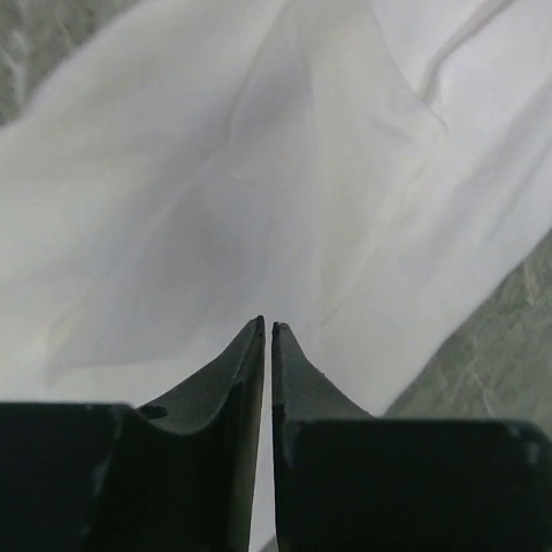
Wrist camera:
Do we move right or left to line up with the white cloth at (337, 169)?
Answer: right
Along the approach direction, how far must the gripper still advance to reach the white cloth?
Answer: 9.4 cm
